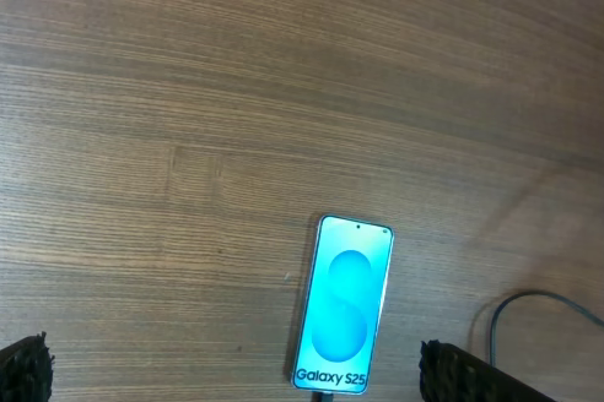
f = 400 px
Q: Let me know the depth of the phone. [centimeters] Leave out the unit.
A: 33.4
